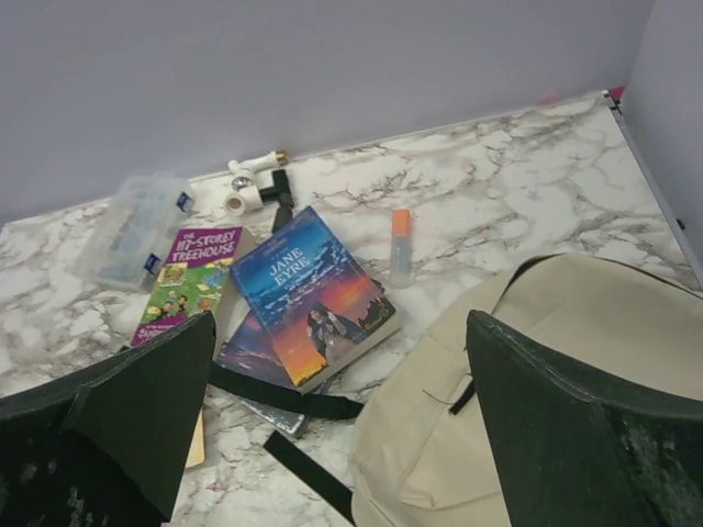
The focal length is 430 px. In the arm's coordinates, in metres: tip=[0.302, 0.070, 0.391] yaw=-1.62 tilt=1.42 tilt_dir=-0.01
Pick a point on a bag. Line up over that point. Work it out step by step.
Bag: pixel (439, 439)
Spot straight below the gripper: (430, 459)
Offset right in the image ≈ 0.012 m
Offset up in the image ≈ 0.019 m
Image right, in the arm's axes = (cos(yaw), sin(yaw)) = (cos(-1.62), sin(-1.62)) = (-0.049, -0.999)
Image up, in the arm's axes = (-sin(yaw), cos(yaw)) = (0.999, -0.049)
Move = offset right × image right + offset up × image up = 0.012 × (-0.049, -0.999) + 0.019 × (0.999, -0.049) = (0.018, -0.013) m
Goal = tip + move = (0.302, 0.070) + (0.018, -0.013) = (0.320, 0.057) m
Length of the move = √(0.018² + (-0.013)²) = 0.022 m
Already lined up (within 0.02 m)? 0.022 ≥ 0.02, so no
